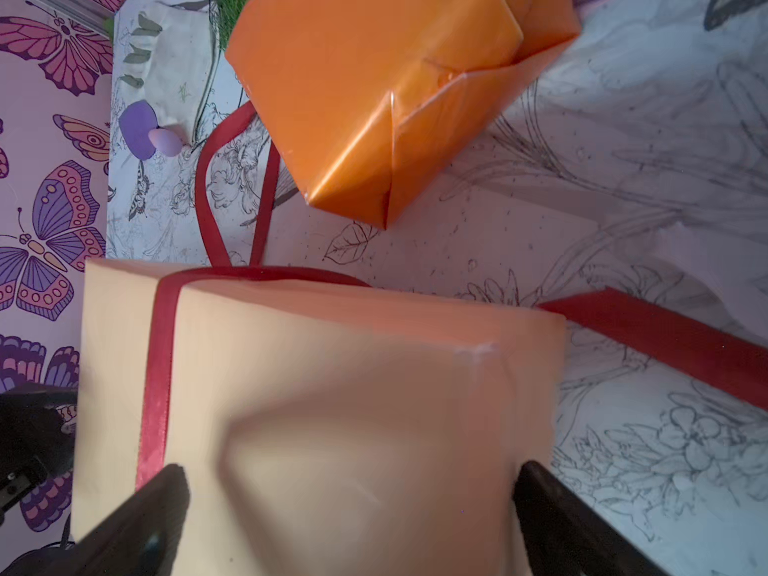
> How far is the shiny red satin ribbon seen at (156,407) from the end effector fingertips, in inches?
Around 3.5 inches, I'd say.
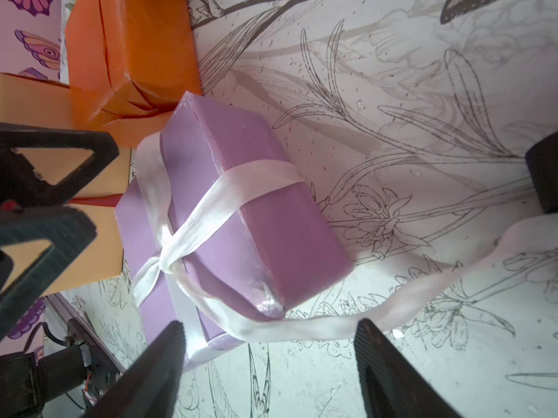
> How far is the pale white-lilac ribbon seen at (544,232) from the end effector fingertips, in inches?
Around 5.2 inches, I'd say.
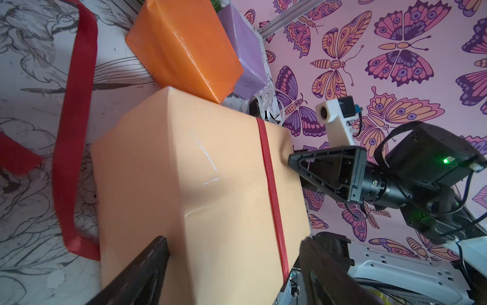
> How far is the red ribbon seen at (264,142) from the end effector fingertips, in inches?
Around 4.8 inches, I'd say.
